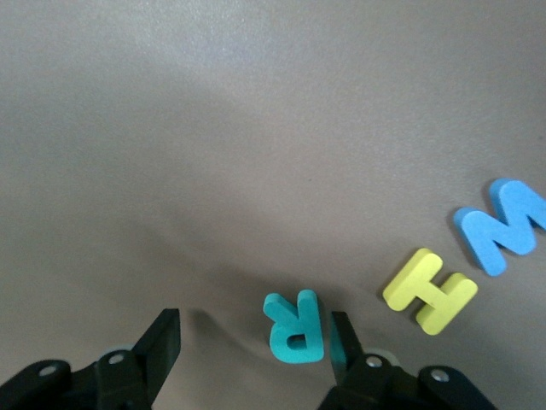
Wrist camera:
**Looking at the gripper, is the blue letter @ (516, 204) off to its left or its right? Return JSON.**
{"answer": "right"}

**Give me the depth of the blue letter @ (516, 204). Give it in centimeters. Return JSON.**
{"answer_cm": 14.0}

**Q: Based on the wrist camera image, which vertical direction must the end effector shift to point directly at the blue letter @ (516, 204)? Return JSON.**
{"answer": "up"}

